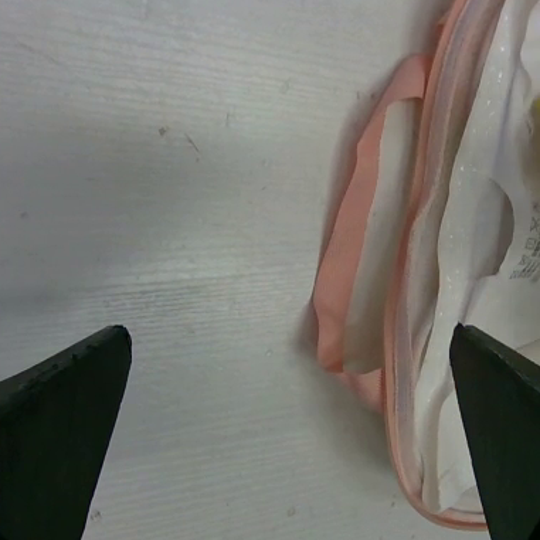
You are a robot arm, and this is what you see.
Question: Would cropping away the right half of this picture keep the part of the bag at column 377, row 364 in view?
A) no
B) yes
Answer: A) no

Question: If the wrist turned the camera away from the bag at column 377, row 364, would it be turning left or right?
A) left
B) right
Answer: A) left

